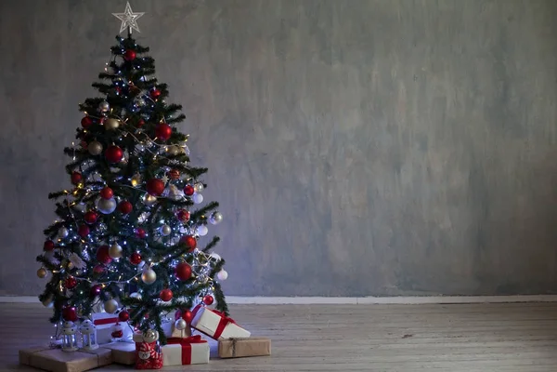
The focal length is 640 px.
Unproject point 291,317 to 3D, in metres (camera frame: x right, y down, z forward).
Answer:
(0.08, 0.87, 4.22)

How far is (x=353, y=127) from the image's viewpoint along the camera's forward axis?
15.3 ft

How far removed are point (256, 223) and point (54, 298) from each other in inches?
70.4

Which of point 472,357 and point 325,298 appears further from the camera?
point 325,298

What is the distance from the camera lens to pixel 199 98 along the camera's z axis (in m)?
4.66

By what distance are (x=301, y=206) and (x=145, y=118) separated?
5.59ft

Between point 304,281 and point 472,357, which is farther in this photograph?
point 304,281

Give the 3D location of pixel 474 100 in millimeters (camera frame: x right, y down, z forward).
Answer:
(1437, -622, 4656)

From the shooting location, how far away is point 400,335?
3748mm

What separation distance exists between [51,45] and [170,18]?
0.90 meters

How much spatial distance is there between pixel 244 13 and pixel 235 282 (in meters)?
1.97

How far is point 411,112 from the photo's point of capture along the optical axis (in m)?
4.66

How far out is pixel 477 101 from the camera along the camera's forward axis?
466 cm

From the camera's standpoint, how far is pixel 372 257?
470 cm

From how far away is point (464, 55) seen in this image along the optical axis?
15.3 feet

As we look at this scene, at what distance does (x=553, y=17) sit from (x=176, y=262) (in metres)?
3.29

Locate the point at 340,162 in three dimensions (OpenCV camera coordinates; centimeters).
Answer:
(45, -17, 468)

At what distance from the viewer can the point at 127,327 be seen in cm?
348

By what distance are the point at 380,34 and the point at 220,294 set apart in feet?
7.60

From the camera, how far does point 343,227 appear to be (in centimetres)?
469

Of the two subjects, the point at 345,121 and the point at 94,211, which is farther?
the point at 345,121
